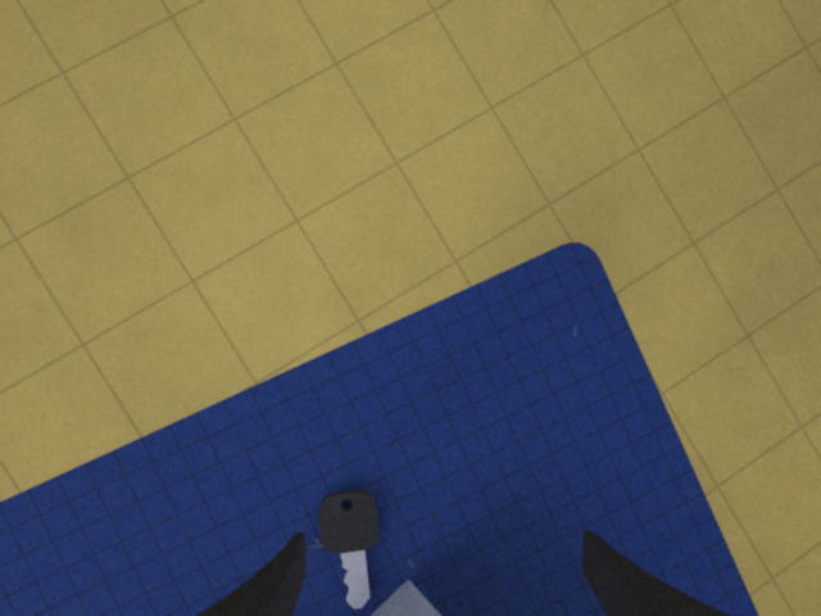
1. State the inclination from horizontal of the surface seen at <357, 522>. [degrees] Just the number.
0
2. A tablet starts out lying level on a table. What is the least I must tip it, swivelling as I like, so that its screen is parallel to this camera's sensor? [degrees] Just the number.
7
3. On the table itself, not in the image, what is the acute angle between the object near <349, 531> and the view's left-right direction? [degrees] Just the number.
84
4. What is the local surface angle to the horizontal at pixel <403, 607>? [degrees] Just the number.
90
